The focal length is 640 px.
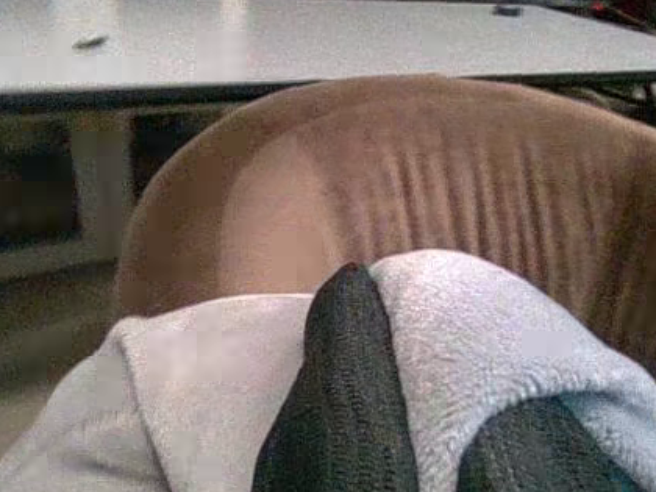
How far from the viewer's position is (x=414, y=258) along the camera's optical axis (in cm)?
8.5

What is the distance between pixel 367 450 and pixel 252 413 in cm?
4.5

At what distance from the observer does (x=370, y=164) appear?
735mm

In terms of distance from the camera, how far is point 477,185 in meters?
0.79

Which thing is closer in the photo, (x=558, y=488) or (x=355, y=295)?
(x=558, y=488)

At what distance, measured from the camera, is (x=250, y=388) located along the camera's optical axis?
0.11 metres

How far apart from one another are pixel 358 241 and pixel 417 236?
8.3 cm

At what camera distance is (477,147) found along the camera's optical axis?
31.39 inches

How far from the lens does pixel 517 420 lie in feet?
0.21

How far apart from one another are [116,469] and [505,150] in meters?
0.76

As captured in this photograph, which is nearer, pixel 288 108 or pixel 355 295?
pixel 355 295

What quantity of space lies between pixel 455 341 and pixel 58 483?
0.08 metres

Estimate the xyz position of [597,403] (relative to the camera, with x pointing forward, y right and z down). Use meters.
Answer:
(0.069, 0.030, 0.017)

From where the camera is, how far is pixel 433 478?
0.202 ft

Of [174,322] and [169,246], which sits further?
[169,246]

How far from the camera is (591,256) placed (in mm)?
819

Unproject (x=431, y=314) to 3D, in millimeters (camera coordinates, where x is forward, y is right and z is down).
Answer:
(73, 12, 8)

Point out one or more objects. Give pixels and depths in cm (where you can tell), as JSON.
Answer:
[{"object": "table", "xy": [158, 38]}, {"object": "pillow", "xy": [130, 474], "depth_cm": 11.0}]
